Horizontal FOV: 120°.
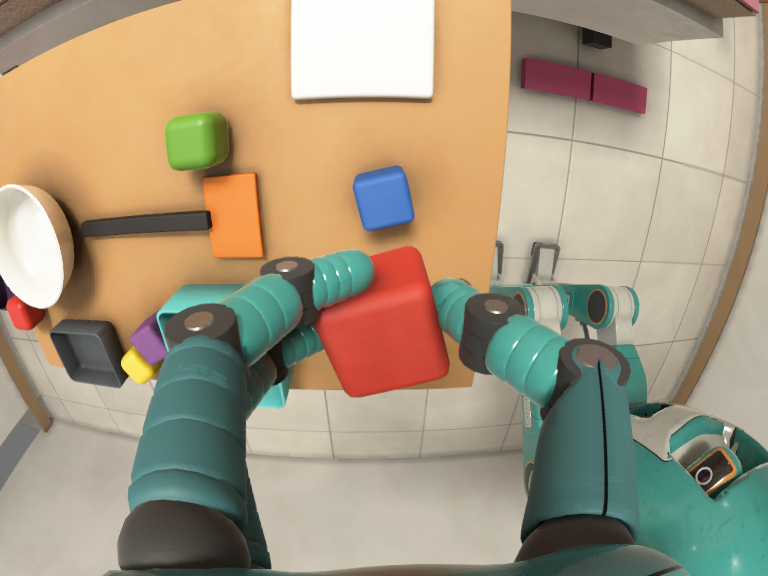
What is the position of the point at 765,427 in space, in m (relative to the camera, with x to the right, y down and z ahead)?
(1.589, 0.581, 0.853)

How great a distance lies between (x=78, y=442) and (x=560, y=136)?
263.8 centimetres

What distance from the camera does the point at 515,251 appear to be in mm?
1134

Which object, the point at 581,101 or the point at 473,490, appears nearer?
the point at 581,101

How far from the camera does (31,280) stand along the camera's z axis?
290 millimetres

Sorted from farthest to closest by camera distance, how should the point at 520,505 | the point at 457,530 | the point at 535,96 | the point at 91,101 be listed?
the point at 520,505
the point at 457,530
the point at 535,96
the point at 91,101

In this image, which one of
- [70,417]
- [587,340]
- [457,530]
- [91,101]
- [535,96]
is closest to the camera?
[587,340]

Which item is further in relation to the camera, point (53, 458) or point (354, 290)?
point (53, 458)

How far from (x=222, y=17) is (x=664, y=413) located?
71.5cm

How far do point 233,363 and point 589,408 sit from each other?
0.073 m

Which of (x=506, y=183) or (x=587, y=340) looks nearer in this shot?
(x=587, y=340)

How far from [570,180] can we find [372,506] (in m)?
1.444

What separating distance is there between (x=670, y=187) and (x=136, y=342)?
1.543m

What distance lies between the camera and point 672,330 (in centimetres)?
132.6

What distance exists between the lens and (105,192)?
280 millimetres

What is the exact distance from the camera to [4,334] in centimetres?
120.0

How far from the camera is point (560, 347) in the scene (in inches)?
3.34

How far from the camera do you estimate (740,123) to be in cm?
88.4

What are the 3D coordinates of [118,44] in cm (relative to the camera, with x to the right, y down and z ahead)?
(-23.8, -21.8, 21.7)

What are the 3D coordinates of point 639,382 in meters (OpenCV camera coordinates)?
(0.558, 0.206, 0.651)

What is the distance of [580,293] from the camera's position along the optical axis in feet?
2.720

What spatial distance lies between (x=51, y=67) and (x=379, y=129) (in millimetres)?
350

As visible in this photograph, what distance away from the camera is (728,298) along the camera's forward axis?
1.146 metres
